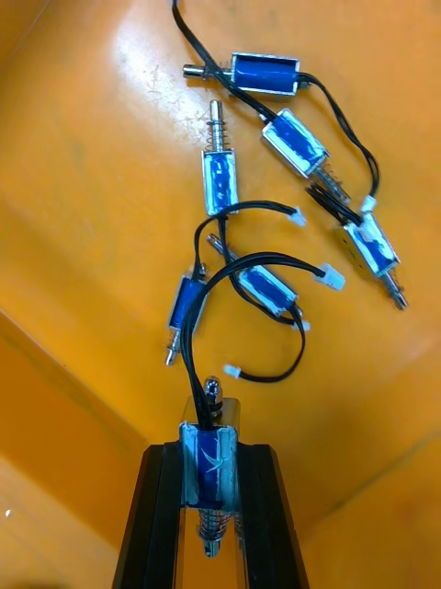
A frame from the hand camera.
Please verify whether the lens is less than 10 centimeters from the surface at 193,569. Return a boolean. False
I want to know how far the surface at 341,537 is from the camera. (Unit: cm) Approximately 20.3 centimeters.
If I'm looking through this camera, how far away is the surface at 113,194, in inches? Somewhere near 7.4 inches.
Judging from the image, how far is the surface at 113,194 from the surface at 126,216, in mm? They're about 13 millimeters apart.
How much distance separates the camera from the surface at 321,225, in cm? Roughly 18.4 centimeters.
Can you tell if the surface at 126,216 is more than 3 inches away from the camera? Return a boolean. True
